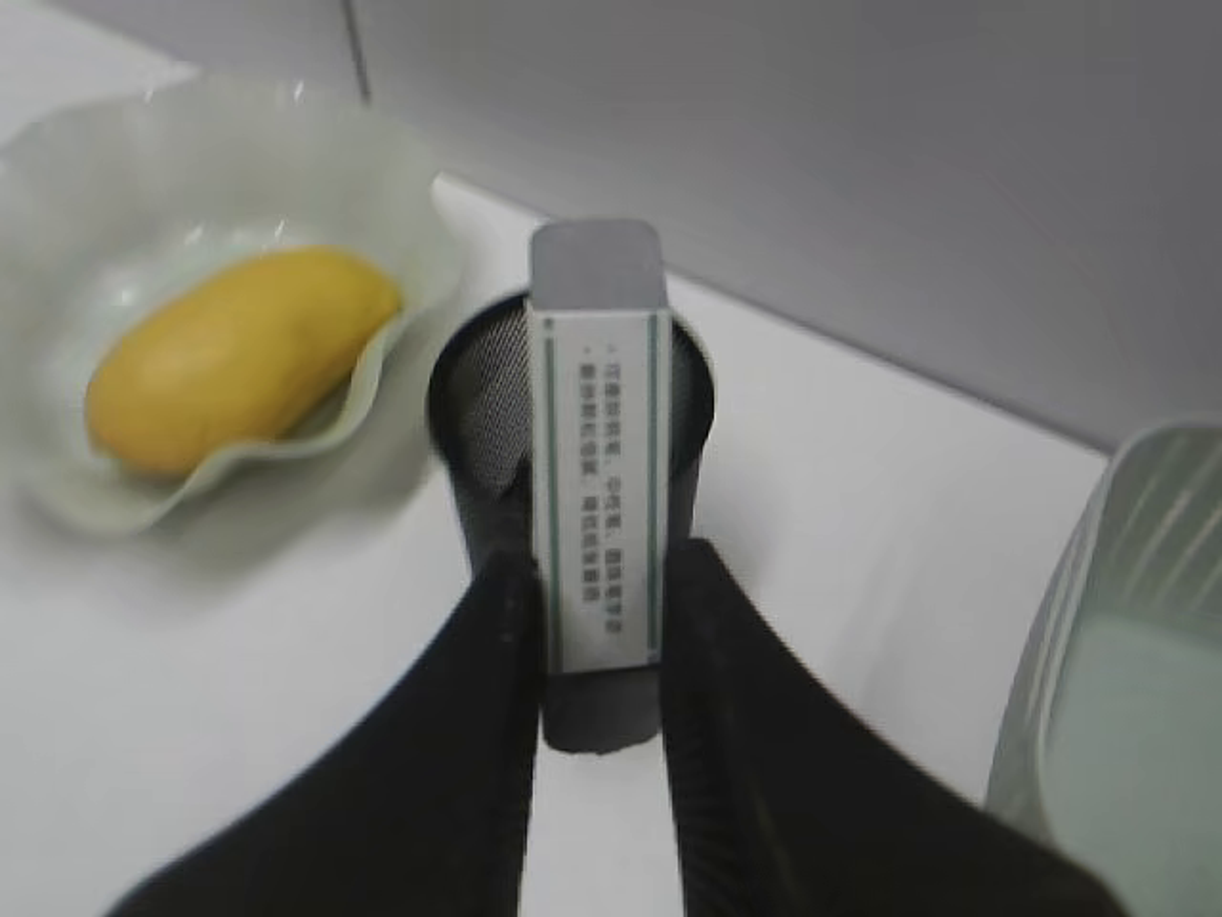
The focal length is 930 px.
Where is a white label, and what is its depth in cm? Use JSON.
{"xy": [596, 440], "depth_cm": 10.5}
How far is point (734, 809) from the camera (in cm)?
7.0
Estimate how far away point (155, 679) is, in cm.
30.6
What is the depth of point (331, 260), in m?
0.377
